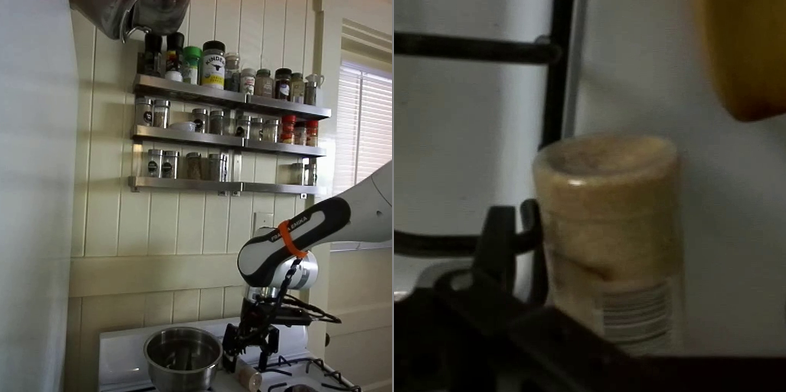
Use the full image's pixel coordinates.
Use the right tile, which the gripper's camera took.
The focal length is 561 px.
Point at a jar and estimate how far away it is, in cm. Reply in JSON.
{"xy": [609, 225], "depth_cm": 15.3}
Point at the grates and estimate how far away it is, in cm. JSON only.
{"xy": [463, 47], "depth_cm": 14.8}
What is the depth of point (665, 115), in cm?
19.2
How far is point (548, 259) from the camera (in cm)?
17.0
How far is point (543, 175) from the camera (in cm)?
16.0
